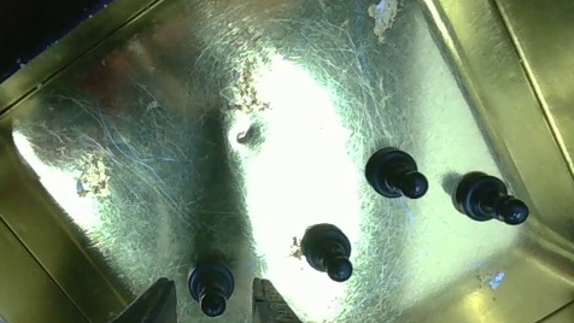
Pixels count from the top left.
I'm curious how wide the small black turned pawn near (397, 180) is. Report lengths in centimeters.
It measures about 1.5 cm.
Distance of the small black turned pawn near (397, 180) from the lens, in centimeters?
Approximately 16.1 cm.
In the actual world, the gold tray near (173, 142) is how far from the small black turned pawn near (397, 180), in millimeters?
approx 72 mm
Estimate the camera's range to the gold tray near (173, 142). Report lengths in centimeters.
Close to 16.7 cm.
